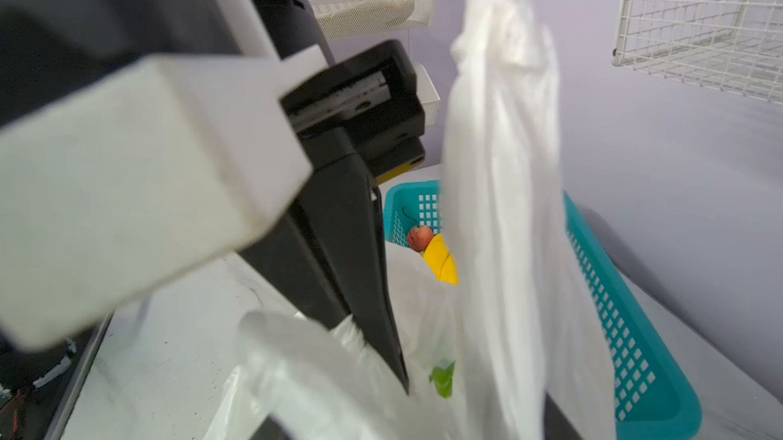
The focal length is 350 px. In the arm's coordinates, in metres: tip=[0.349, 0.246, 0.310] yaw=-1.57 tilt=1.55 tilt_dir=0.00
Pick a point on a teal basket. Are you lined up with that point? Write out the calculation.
Teal basket: pixel (669, 419)
Going straight down, the gripper lands: below the image
Error right in the image ≈ 0.188 m
Error up in the image ≈ 0.087 m
Image right, in the arm's axes = (cos(yaw), sin(yaw)) = (cos(-1.57), sin(-1.57)) = (0.001, -1.000)
Image up, in the arm's axes = (-sin(yaw), cos(yaw)) = (1.000, 0.001)
Move = error right · image right + error up · image up = 0.188 · (0.001, -1.000) + 0.087 · (1.000, 0.001) = (0.087, -0.188) m
New position = tip + move = (0.349, 0.246) + (0.087, -0.188) = (0.436, 0.058) m
Length of the move = √(0.087² + (-0.188)²) = 0.207 m
Lined up (within 0.02 m)? 0.207 ≥ 0.02, so no
